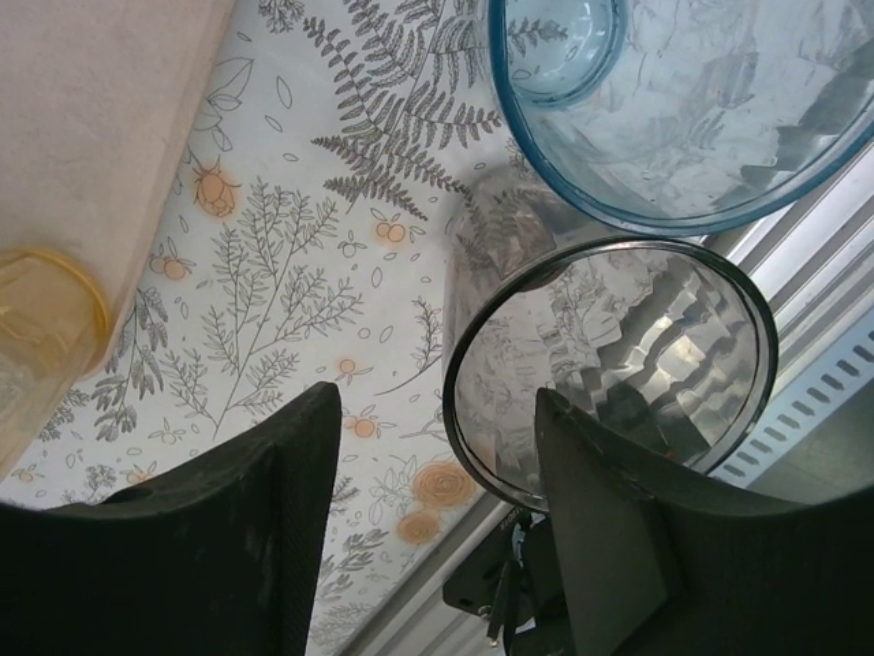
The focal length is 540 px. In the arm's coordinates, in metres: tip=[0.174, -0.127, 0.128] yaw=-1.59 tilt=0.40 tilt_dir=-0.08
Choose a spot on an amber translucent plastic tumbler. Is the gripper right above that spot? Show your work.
Amber translucent plastic tumbler: at (52, 306)
Going straight down, the gripper lands at: (436, 396)
Offset right in the image ≈ -0.160 m
Offset up in the image ≈ -0.007 m (measured parallel to the ground, though from here the point appears above the landing spot)
Image right, in the arm's axes = (cos(yaw), sin(yaw)) = (cos(-1.59), sin(-1.59)) = (-0.019, -1.000)
Image up, in the arm's axes = (-sin(yaw), cos(yaw)) = (1.000, -0.019)
Move = offset right · image right + offset up · image up = -0.160 · (-0.019, -1.000) + (-0.007) · (1.000, -0.019) = (-0.004, 0.160) m
Goal = tip + move = (0.174, -0.127) + (-0.004, 0.160) = (0.170, 0.033) m
Distance to move = √((-0.004)² + 0.160²) = 0.160 m
Lined up (within 0.02 m)? 0.160 ≥ 0.02, so no
